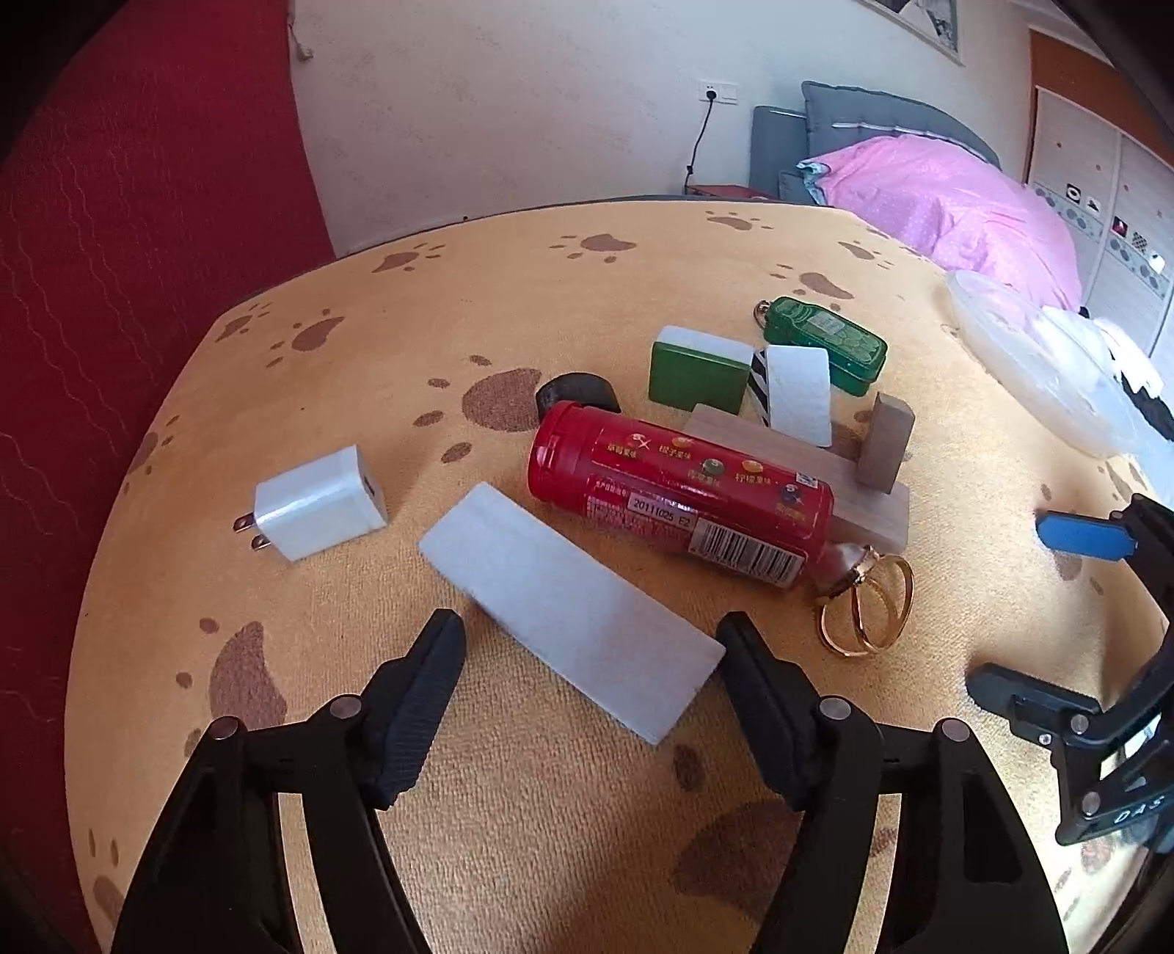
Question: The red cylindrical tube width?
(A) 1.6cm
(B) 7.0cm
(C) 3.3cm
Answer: (C)

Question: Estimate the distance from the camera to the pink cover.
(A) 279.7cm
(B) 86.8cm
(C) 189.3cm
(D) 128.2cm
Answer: (B)

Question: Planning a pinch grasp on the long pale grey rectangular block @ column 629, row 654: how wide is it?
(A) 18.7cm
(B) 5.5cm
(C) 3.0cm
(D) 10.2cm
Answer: (C)

